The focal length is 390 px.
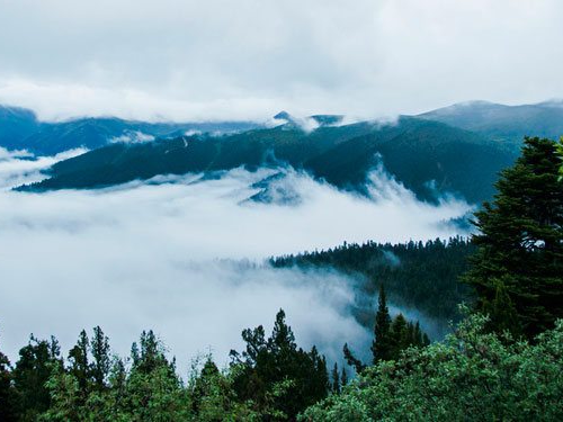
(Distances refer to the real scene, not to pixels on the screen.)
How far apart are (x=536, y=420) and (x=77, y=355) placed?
5170 cm

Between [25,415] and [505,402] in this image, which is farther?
[25,415]

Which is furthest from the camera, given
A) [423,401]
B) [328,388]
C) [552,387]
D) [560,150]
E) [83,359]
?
[83,359]

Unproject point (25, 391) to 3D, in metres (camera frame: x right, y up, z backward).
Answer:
(-27.65, -19.43, -41.77)

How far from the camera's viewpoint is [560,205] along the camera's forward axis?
1344 inches

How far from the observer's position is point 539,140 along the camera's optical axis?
36410 mm

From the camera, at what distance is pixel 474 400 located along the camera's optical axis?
1422cm

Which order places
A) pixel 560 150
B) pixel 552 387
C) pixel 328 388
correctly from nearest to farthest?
pixel 560 150
pixel 552 387
pixel 328 388

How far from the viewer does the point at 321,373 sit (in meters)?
47.3

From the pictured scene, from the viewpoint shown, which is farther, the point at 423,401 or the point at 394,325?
the point at 394,325

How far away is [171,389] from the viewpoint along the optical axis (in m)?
18.4

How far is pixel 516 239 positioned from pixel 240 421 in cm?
2749

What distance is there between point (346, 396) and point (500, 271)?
2479 cm

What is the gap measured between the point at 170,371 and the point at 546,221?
3335 centimetres

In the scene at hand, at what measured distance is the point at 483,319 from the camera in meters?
17.6

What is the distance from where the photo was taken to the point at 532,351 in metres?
14.9

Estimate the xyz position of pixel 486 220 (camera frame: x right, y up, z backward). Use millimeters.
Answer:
(18708, -825, -36270)

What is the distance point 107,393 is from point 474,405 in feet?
51.8

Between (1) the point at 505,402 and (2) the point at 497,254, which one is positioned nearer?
(1) the point at 505,402

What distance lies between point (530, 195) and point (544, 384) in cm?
2621

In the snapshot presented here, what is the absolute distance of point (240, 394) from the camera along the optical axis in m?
42.4

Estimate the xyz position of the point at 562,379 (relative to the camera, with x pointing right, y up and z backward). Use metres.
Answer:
(9.00, -5.42, -12.80)

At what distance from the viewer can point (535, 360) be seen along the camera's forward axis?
14.1m
